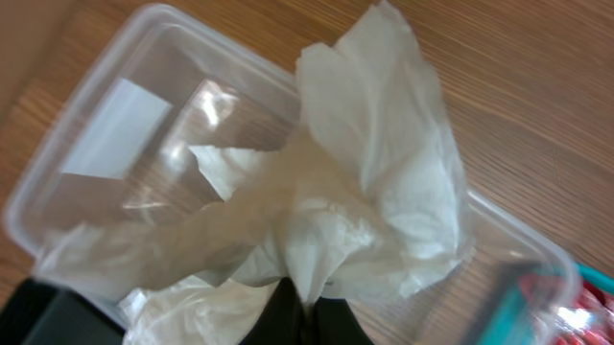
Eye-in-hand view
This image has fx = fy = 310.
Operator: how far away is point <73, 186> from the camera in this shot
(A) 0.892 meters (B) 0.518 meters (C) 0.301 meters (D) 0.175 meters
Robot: C
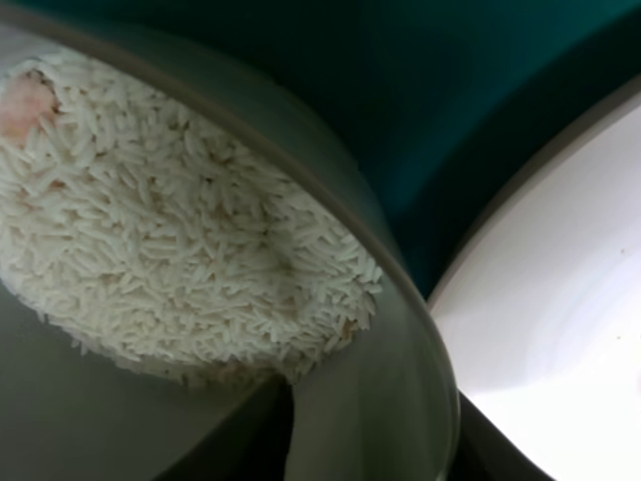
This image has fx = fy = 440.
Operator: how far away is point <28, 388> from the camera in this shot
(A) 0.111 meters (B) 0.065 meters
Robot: A
